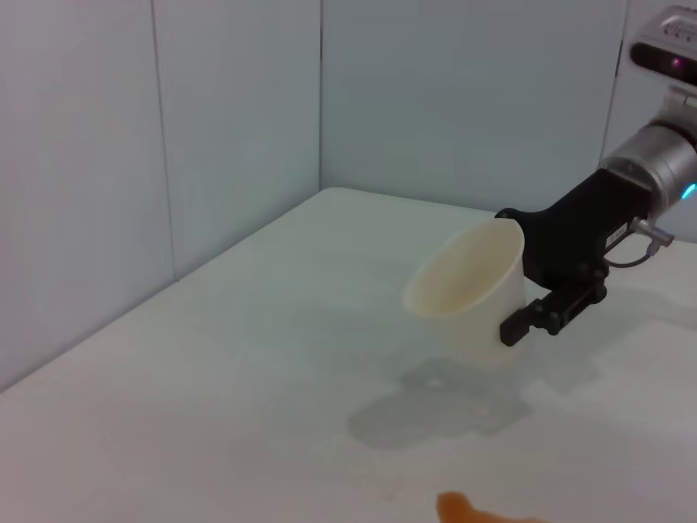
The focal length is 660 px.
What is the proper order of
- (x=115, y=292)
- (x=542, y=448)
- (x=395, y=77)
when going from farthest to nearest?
(x=395, y=77) → (x=115, y=292) → (x=542, y=448)

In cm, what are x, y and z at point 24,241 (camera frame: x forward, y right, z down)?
(48.3, -22.8, -1.7)

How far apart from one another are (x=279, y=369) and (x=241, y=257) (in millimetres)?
230

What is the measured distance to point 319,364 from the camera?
0.545 metres

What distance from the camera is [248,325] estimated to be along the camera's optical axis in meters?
0.597

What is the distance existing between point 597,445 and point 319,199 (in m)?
0.555

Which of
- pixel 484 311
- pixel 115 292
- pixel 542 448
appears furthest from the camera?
pixel 115 292

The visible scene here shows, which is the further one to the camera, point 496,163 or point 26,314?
point 496,163

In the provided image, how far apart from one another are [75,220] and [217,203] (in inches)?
8.28

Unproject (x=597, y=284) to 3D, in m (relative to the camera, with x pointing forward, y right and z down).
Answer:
(0.417, 0.160, 0.013)

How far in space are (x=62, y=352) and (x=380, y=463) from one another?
27.8 cm

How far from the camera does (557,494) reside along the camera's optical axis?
42.4cm

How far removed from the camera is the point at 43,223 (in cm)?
49.6

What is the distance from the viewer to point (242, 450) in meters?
0.443

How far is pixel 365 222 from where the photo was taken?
0.862m

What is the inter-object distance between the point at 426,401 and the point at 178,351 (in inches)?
8.15

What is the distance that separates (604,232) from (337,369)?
231mm

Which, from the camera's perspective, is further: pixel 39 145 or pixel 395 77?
pixel 395 77

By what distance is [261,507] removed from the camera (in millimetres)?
398

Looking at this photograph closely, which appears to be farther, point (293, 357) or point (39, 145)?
point (293, 357)

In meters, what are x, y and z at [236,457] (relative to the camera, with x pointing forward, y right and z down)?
(0.436, -0.068, 0.126)

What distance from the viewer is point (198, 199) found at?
2.246 ft

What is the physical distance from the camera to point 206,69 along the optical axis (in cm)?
65.4
